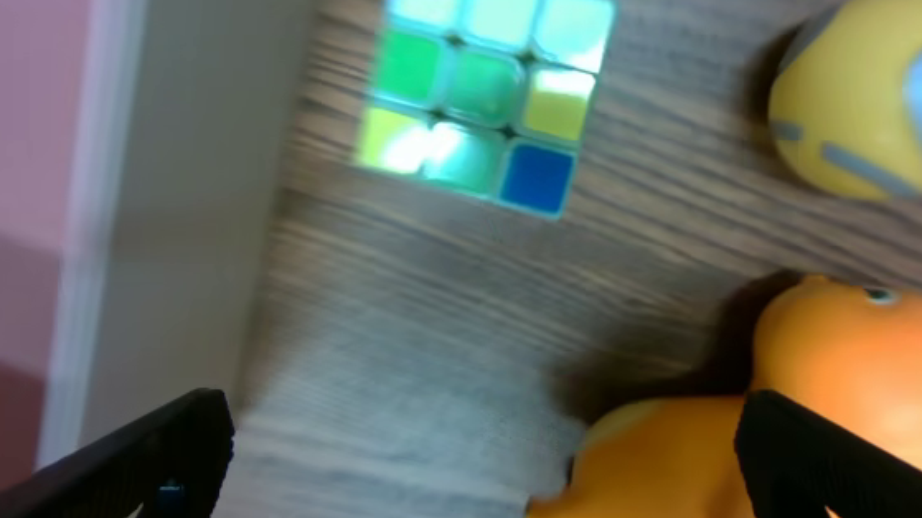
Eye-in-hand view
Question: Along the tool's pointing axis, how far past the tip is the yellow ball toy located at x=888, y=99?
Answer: 2 inches

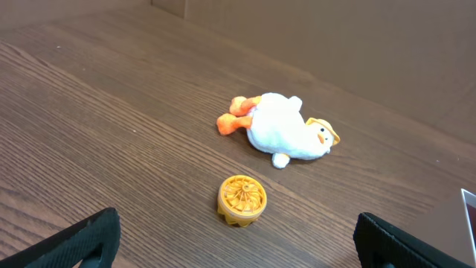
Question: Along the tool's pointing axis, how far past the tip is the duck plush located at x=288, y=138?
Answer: 8 inches

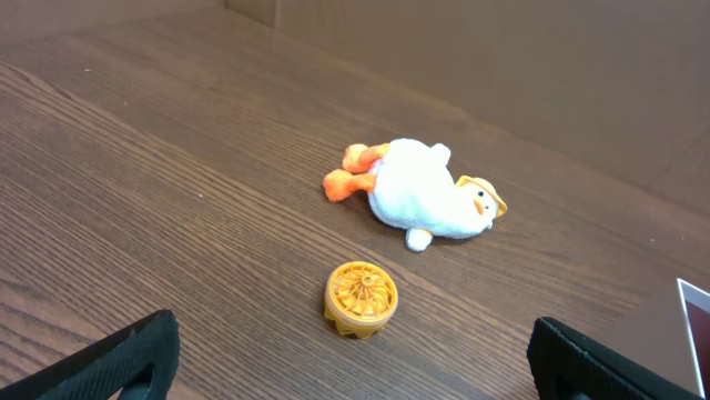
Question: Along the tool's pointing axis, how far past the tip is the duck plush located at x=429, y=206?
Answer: 8 inches

